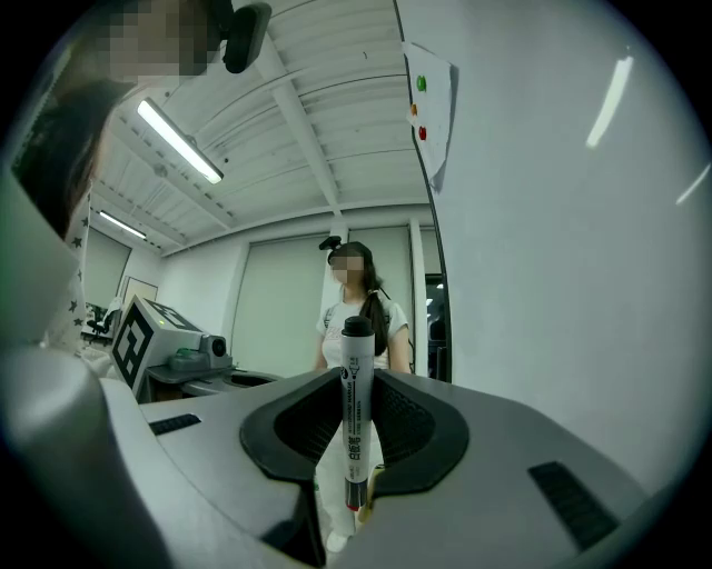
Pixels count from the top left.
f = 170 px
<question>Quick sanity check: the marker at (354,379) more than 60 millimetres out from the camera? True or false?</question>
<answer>true</answer>
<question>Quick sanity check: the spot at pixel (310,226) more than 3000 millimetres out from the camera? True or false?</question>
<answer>false</answer>
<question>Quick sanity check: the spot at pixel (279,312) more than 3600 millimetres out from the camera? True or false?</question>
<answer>false</answer>
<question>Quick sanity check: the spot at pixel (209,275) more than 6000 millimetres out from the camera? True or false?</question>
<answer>false</answer>
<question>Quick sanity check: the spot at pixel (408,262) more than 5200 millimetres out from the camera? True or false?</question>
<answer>false</answer>
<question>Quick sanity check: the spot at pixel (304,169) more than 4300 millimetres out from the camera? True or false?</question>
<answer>false</answer>
